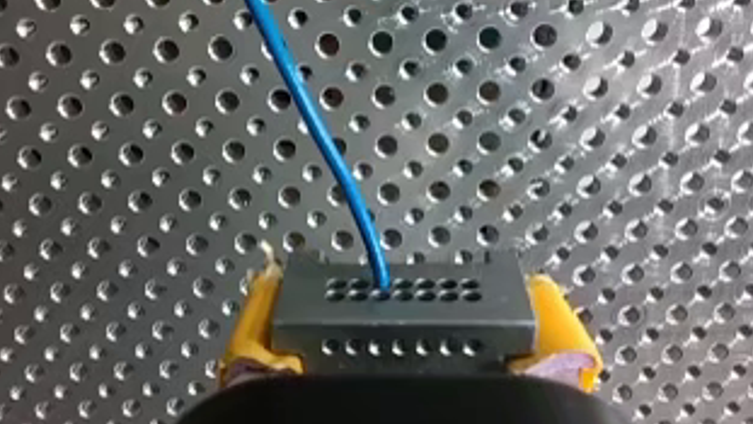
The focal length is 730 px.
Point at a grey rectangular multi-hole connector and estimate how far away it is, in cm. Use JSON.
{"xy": [398, 304], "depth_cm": 11.6}
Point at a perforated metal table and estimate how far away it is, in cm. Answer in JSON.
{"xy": [662, 127], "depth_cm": 28.4}
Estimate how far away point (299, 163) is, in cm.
29.0
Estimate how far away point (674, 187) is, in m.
0.293
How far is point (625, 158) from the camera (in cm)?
28.9
